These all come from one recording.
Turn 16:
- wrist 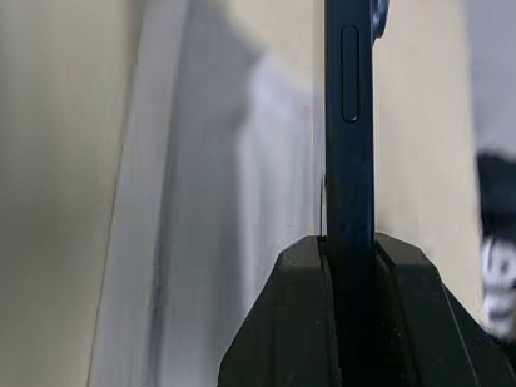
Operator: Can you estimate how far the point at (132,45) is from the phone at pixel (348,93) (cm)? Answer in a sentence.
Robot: That's roughly 9.7 cm.
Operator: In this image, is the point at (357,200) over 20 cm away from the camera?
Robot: No
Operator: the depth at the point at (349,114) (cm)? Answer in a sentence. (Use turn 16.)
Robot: The point at (349,114) sits about 8.5 cm away.
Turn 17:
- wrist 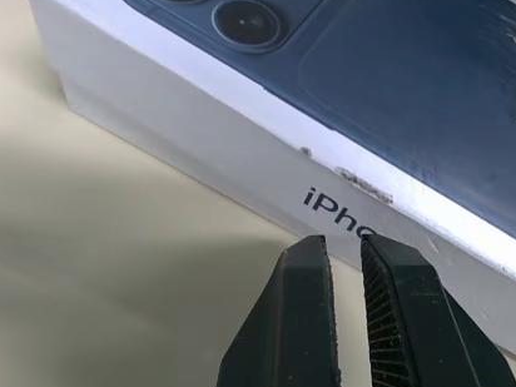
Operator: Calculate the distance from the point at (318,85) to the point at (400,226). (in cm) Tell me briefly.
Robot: Just about 3.3 cm.
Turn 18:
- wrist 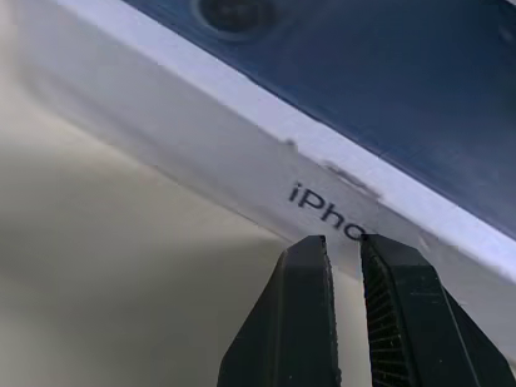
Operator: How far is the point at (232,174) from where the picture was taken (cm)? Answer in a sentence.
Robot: It's 10.4 cm away.
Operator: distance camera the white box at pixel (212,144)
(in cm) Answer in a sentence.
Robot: The white box at pixel (212,144) sits about 10.0 cm away.
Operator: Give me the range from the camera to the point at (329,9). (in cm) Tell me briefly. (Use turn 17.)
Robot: Depth: 11.3 cm.
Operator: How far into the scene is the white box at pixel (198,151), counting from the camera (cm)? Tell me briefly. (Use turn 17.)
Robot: About 11.4 cm.
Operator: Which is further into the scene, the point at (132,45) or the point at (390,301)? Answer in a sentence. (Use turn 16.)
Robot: The point at (132,45) lies farther out.
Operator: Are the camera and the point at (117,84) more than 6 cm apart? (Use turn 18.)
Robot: Yes
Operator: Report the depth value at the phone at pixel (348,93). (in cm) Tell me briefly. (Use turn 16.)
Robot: Roughly 8.6 cm.
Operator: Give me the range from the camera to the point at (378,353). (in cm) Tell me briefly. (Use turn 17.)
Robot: Around 7.6 cm.
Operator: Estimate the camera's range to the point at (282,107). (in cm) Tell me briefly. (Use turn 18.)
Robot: Estimated at 9.1 cm.
